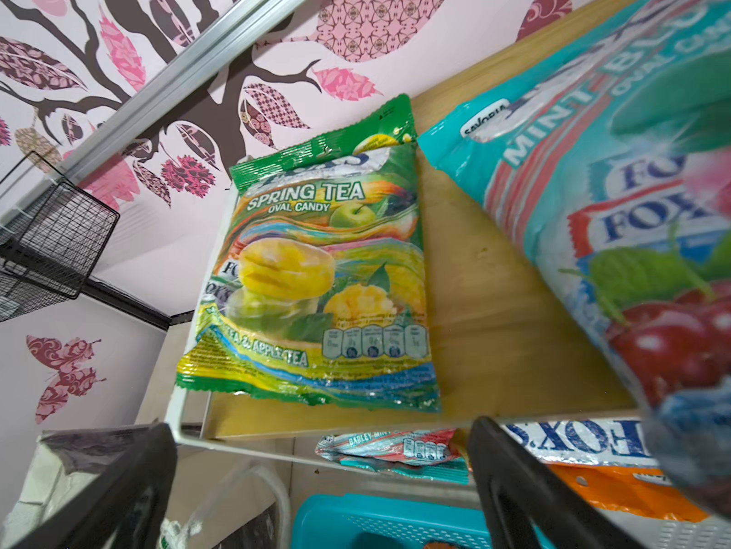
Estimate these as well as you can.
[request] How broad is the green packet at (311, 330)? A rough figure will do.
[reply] I'd put it at 4in.
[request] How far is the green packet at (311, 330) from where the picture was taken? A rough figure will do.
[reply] About 5in.
